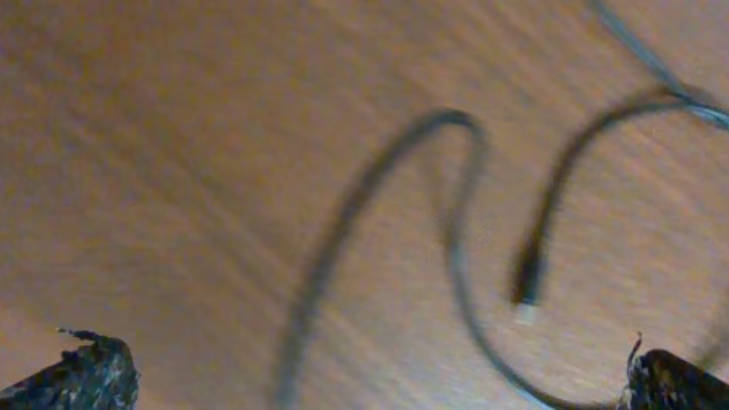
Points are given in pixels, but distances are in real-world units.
How far from the point at (437, 117) is the point at (579, 252)?
8.3 cm
Would the point at (214, 170) be more than 40 cm from the camera in this shot?
no
Give me the depth of the point at (579, 252).
21.4 cm
What's the distance to the point at (261, 188) from the camera position?
19.2 cm
Please determine how far apart the point at (631, 360) and the point at (681, 83) are.
12.2 cm
Tell me the distance from the camera to the point at (681, 83).
21.5 cm
